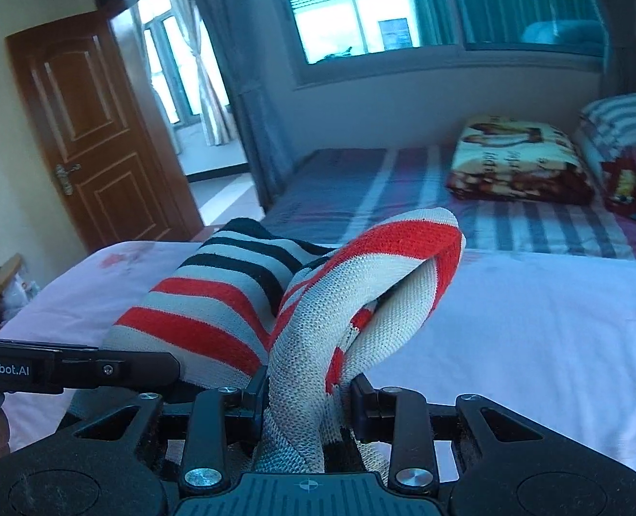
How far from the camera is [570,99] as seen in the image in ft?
4.050

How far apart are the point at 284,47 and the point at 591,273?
1723 mm

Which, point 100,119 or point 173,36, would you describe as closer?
point 100,119

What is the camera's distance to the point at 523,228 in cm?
89.7

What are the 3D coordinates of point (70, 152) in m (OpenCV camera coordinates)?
(-1.376, -0.627, 1.605)

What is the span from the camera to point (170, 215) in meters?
2.265

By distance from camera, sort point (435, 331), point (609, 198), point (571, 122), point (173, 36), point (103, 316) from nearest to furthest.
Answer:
1. point (435, 331)
2. point (103, 316)
3. point (609, 198)
4. point (571, 122)
5. point (173, 36)

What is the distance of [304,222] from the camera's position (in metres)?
1.200

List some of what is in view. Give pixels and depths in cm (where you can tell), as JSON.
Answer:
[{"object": "striped cover", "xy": [381, 185], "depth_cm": 132.6}, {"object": "window", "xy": [357, 6]}, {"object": "folded blanket", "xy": [516, 161], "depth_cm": 98.2}, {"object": "brown door", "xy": [93, 137], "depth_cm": 171.7}]

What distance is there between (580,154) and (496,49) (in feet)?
2.028

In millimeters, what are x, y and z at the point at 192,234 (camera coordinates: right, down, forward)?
(-880, -172, 2426)

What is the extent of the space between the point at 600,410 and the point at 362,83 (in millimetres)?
1679

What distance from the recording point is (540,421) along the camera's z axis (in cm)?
21.3

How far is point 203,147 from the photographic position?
3.473 metres

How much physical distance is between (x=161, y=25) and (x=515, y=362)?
4.200 m

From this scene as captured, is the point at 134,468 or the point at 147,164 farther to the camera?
the point at 147,164

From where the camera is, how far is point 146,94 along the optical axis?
6.707 ft

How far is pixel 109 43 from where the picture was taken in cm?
167.8
